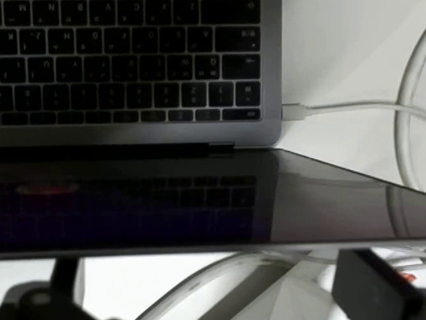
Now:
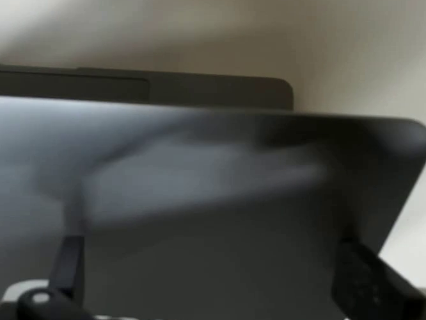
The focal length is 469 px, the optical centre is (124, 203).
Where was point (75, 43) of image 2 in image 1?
out of view
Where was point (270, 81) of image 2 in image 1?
out of view
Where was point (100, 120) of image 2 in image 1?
out of view
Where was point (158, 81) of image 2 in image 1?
out of view
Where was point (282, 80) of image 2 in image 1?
out of view
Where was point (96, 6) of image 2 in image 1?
out of view
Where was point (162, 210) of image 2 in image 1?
out of view
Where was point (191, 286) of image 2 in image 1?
out of view
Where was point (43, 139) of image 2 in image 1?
out of view
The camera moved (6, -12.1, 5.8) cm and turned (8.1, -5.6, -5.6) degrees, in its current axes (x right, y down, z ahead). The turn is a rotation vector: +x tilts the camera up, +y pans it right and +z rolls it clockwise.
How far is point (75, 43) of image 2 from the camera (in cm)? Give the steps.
Match in image 1: out of view, so can't triangulate
Depth by eye ≈ 28.0 cm
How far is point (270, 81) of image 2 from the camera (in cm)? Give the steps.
Match in image 1: out of view, so can't triangulate
Depth by eye ≈ 27.1 cm
